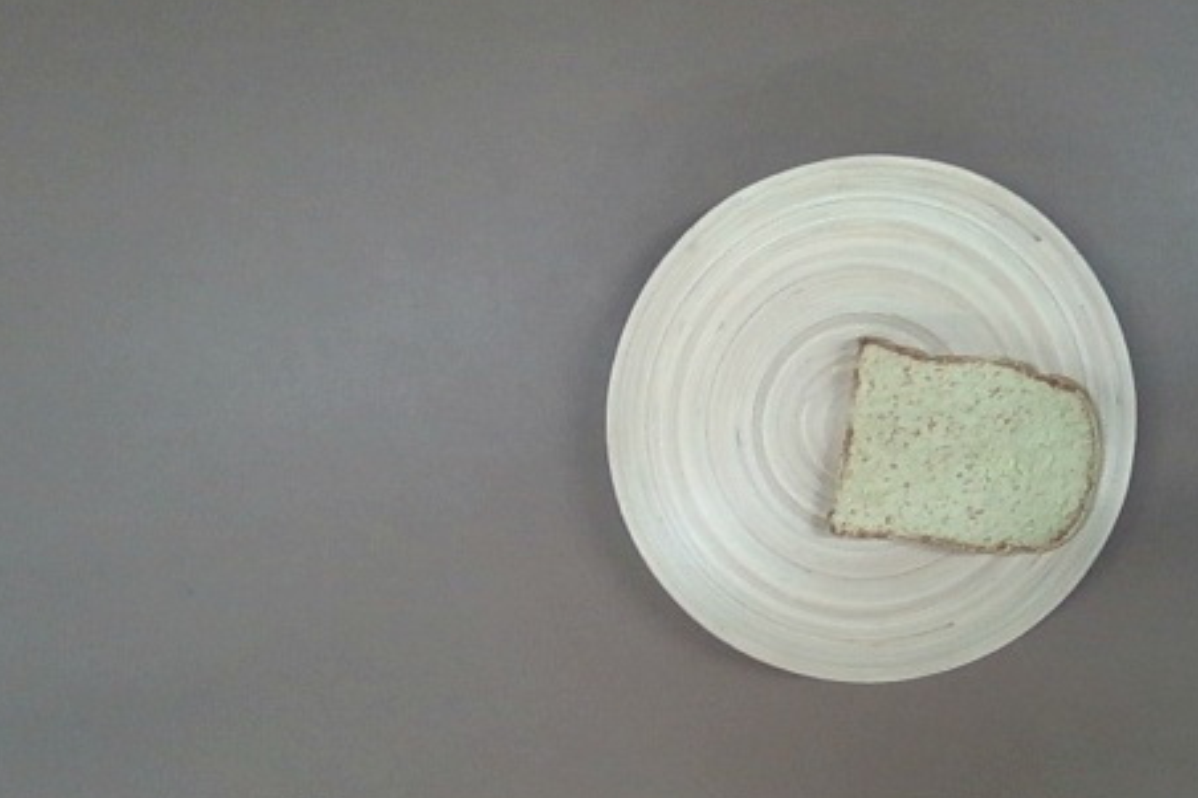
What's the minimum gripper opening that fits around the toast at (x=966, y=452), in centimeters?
I'd estimate 14.3 cm.

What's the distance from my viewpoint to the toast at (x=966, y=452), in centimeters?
The toast at (x=966, y=452) sits about 59.3 cm away.

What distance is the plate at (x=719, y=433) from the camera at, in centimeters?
I'd say 61.8 cm.

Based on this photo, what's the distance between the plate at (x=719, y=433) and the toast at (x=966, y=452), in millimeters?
Close to 145 mm.

